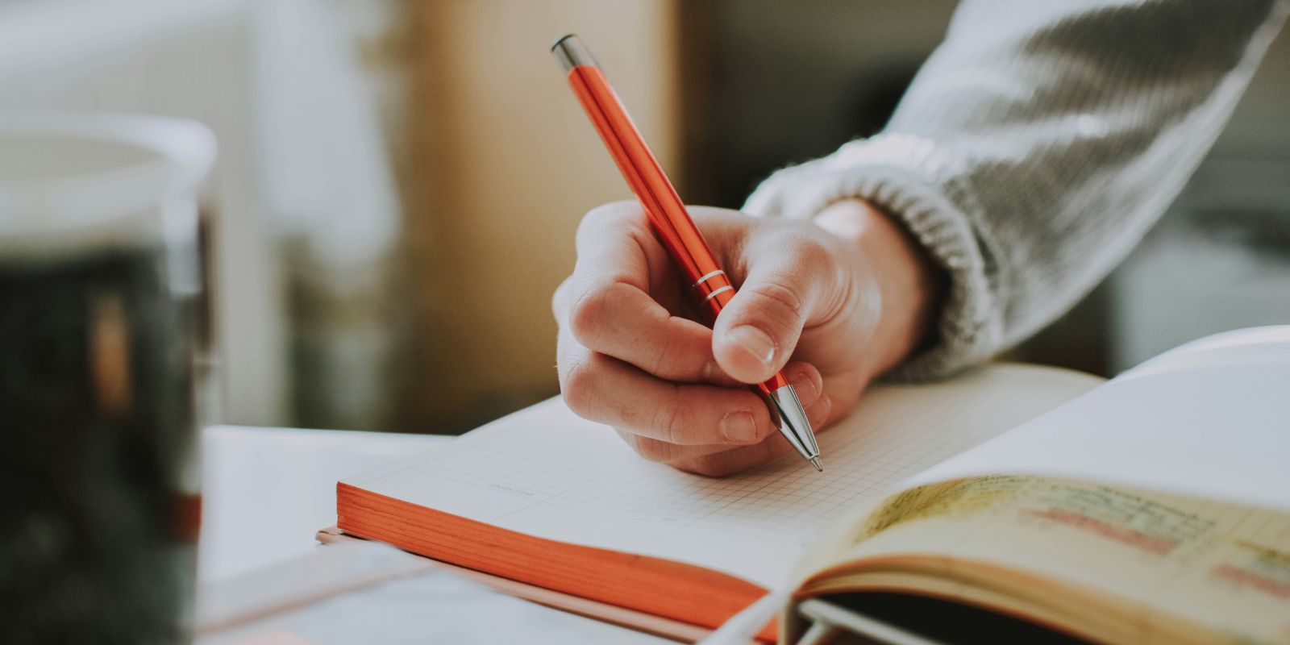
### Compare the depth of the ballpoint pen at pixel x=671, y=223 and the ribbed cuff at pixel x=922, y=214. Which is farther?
Of the ballpoint pen at pixel x=671, y=223 and the ribbed cuff at pixel x=922, y=214, the more remote from the camera is the ribbed cuff.

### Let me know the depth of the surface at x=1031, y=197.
The camera is separated from the surface at x=1031, y=197 by 436 millimetres.

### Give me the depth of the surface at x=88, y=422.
Along the camera's viewing axis, the surface at x=88, y=422 is 183 millimetres out.

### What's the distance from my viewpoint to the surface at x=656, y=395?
Seen from the camera, the surface at x=656, y=395 lies at a depth of 310 millimetres.

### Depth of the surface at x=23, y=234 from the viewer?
The surface at x=23, y=234 has a depth from the camera of 177 millimetres.

